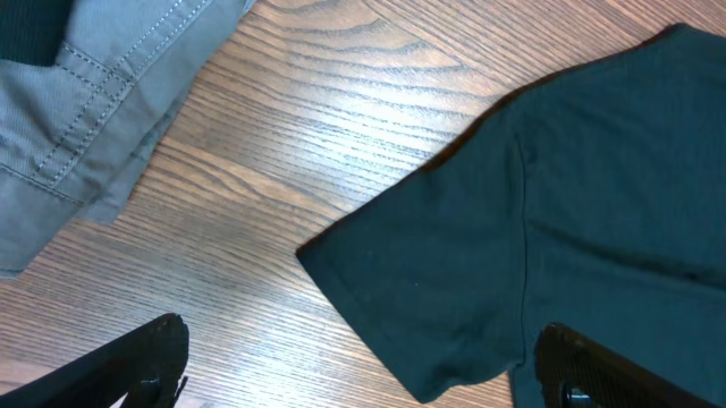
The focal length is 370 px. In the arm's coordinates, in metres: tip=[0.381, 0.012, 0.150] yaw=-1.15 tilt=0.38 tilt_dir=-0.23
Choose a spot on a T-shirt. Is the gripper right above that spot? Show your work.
T-shirt: pixel (560, 227)
Spot straight below the gripper: (307, 219)
Gap right in the image ≈ 0.200 m
Gap up in the image ≈ -0.013 m
Image right, in the arm's axes = (cos(yaw), sin(yaw)) = (cos(-1.15), sin(-1.15)) = (0.408, -0.913)
Image up, in the arm's axes = (-sin(yaw), cos(yaw)) = (0.913, 0.408)
Move = gap right × image right + gap up × image up = 0.200 × (0.408, -0.913) + (-0.013) × (0.913, 0.408) = (0.070, -0.188) m
Target = tip + move = (0.381, 0.012) + (0.070, -0.188) = (0.451, -0.176) m
Length of the move = √(0.070² + (-0.188)²) = 0.201 m
Lined up (within 0.02 m)? 0.201 ≥ 0.02, so no
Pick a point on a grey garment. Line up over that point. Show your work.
Grey garment: pixel (89, 109)
Spot straight below the gripper: (307, 219)
Gap right in the image ≈ -0.099 m
Gap up in the image ≈ 0.063 m
Image right, in the arm's axes = (cos(yaw), sin(yaw)) = (cos(-1.15), sin(-1.15)) = (0.408, -0.913)
Image up, in the arm's axes = (-sin(yaw), cos(yaw)) = (0.913, 0.408)
Move = gap right × image right + gap up × image up = -0.099 × (0.408, -0.913) + 0.063 × (0.913, 0.408) = (0.017, 0.116) m
Target = tip + move = (0.381, 0.012) + (0.017, 0.116) = (0.398, 0.128) m
Length of the move = √(0.017² + 0.116²) = 0.117 m
Lined up already (within 0.02 m)? 0.117 ≥ 0.02, so no
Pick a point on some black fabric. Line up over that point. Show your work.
Black fabric: pixel (39, 43)
Spot straight below the gripper: (307, 219)
Gap right in the image ≈ -0.108 m
Gap up in the image ≈ 0.087 m
Image right, in the arm's axes = (cos(yaw), sin(yaw)) = (cos(-1.15), sin(-1.15)) = (0.408, -0.913)
Image up, in the arm's axes = (-sin(yaw), cos(yaw)) = (0.913, 0.408)
Move = gap right × image right + gap up × image up = -0.108 × (0.408, -0.913) + 0.087 × (0.913, 0.408) = (0.035, 0.134) m
Target = tip + move = (0.381, 0.012) + (0.035, 0.134) = (0.416, 0.146) m
Length of the move = √(0.035² + 0.134²) = 0.138 m
Lined up already (within 0.02 m)? 0.138 ≥ 0.02, so no
